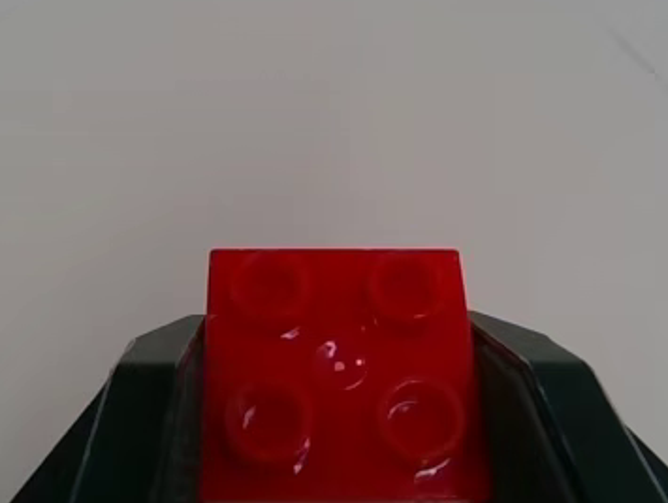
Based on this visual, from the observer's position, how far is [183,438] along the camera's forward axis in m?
0.070

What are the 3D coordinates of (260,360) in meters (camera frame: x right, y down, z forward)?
(-0.008, 0.012, 0.085)

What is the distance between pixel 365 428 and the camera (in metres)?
0.081

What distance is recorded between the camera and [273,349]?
0.086 m

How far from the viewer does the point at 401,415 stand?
0.267 ft

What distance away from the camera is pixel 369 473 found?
7.9 cm

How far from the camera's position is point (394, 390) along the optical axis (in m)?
0.081

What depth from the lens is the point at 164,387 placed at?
0.228 ft

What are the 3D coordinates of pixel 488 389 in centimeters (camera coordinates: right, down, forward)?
(1.7, 1.5, 8.1)

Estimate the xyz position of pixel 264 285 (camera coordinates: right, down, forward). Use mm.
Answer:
(-8, 4, 89)

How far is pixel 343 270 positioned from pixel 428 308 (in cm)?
1.1

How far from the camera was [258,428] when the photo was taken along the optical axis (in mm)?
80

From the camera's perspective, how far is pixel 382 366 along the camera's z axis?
0.085 meters
